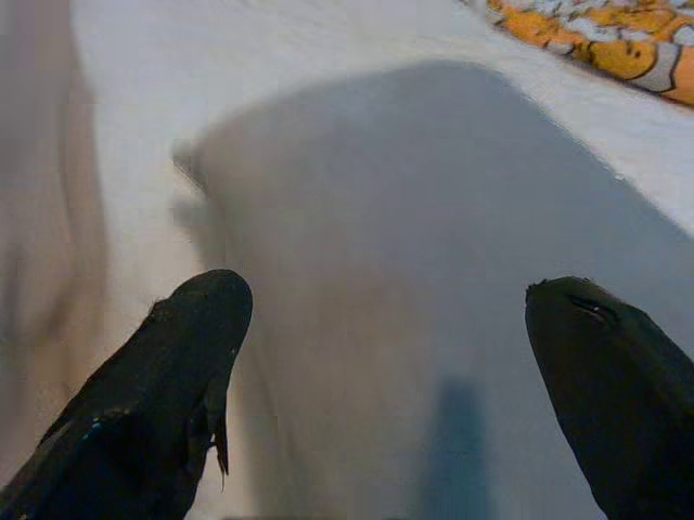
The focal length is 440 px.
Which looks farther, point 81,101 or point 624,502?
point 81,101

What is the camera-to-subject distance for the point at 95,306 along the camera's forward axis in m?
0.29

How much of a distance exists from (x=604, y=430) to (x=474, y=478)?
0.268 ft

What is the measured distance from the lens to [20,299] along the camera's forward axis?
23.3cm

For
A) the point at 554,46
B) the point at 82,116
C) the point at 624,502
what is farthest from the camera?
the point at 554,46

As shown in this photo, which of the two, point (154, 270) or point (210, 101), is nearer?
point (154, 270)

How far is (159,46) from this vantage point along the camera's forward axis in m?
0.54

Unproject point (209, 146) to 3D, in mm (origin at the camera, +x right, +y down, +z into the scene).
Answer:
(-100, -82, 317)

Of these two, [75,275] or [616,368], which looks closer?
[616,368]

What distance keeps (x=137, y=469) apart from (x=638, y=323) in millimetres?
82

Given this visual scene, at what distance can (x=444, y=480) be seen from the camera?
0.15 meters

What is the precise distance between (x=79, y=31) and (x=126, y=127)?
0.701 ft

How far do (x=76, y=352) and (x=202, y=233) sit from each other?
0.12 metres

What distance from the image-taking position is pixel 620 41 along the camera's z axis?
2.237 ft

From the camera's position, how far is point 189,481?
0.237 ft

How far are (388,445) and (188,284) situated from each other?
0.10m

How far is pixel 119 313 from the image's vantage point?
0.29 meters

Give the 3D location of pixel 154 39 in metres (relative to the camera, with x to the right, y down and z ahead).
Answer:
(-0.241, -0.273, 0.545)

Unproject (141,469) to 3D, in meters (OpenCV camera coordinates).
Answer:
(-0.029, 0.029, 0.062)

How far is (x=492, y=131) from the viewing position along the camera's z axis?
24.1 cm

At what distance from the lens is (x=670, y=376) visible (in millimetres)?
65

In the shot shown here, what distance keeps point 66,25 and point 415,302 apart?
0.58 m

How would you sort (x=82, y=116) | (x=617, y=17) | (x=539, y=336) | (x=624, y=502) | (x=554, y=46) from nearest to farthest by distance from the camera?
1. (x=624, y=502)
2. (x=539, y=336)
3. (x=82, y=116)
4. (x=554, y=46)
5. (x=617, y=17)
